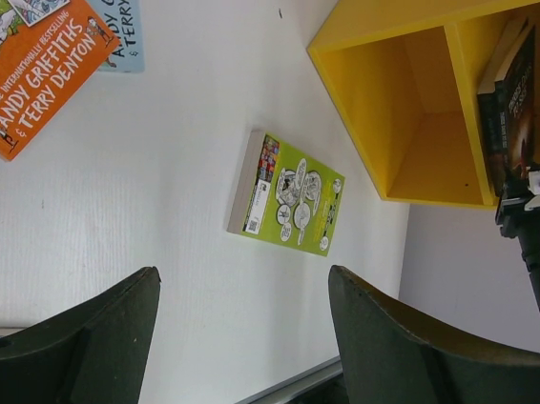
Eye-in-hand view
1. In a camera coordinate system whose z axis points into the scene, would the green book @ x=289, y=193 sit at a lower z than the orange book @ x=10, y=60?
no
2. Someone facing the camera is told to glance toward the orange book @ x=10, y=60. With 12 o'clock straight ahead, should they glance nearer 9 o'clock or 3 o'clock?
3 o'clock
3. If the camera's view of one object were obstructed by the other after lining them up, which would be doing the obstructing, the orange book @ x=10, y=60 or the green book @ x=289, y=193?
the orange book
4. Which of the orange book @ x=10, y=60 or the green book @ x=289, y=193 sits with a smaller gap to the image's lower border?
the green book
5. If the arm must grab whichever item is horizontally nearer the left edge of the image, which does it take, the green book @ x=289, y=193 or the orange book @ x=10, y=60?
the orange book
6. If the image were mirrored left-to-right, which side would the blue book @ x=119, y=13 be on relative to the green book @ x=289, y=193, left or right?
right
